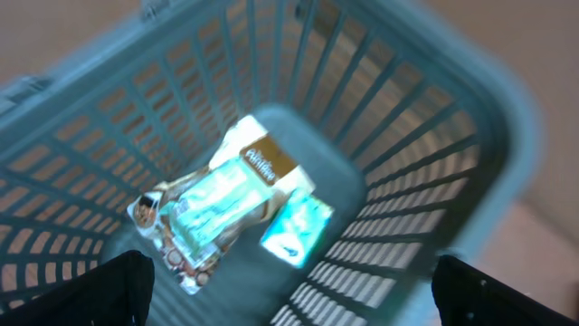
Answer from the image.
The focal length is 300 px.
Looking at the picture, are the fingertips to the right or to the left of the basket located at column 393, row 110?
left

The basket located at column 393, row 110 stays put; if you carried the green packet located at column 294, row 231 there, would you move it right or left across the image?
right

In the image, going from the green packet to the basket located at column 393, row 110, is the direction up or down?
up

